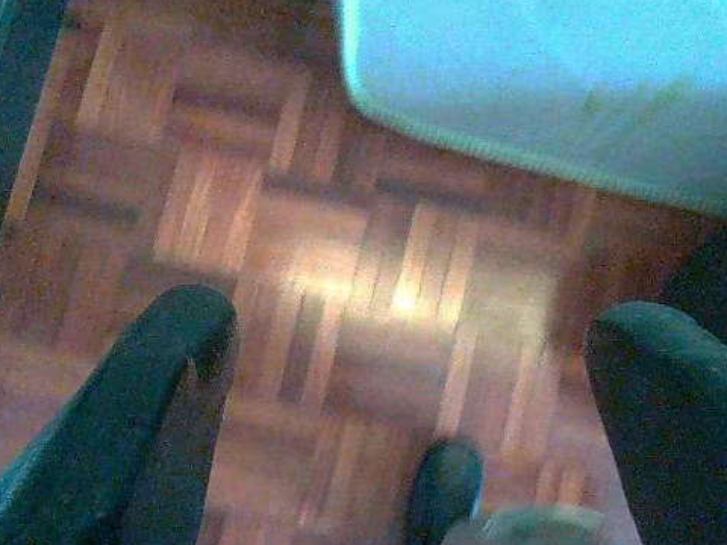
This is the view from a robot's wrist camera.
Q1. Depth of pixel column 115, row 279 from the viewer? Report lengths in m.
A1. It's about 0.654 metres away.

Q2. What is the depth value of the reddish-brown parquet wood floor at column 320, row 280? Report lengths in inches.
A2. Estimated at 25.9 inches.

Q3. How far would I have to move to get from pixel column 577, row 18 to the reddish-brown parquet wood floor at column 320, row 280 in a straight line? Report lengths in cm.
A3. Roughly 35.6 centimetres in a straight line.

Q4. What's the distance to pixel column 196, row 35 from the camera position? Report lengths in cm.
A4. It's about 69.5 centimetres away.

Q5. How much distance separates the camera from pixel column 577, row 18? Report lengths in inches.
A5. Estimated at 16.4 inches.

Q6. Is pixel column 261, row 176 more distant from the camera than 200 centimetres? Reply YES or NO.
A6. NO

